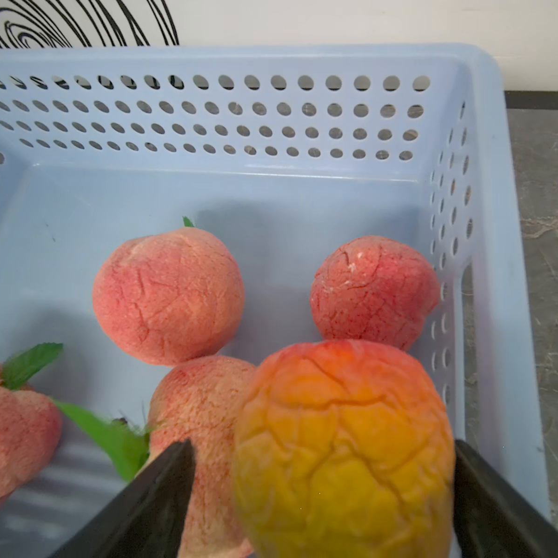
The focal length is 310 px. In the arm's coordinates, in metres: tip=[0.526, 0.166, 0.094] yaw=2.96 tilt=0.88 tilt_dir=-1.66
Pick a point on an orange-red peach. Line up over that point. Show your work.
Orange-red peach: pixel (346, 449)
Going straight down, the gripper lands at: (320, 455)
Gap right in the picture ≈ 0.008 m
Gap up in the picture ≈ 0.004 m
Picture right, in the arm's axes = (cos(yaw), sin(yaw)) = (cos(2.96), sin(2.96)) = (-0.984, 0.181)
Picture up, in the arm's axes = (-sin(yaw), cos(yaw)) = (-0.181, -0.984)
Move = gap right × picture right + gap up × picture up = 0.008 × (-0.984, 0.181) + 0.004 × (-0.181, -0.984) = (-0.009, -0.002) m
Goal = tip + move = (0.526, 0.166) + (-0.009, -0.002) = (0.517, 0.164) m
Length of the move = √((-0.009)² + (-0.002)²) = 0.009 m
Already lined up (within 0.02 m)? 0.009 < 0.02, so yes
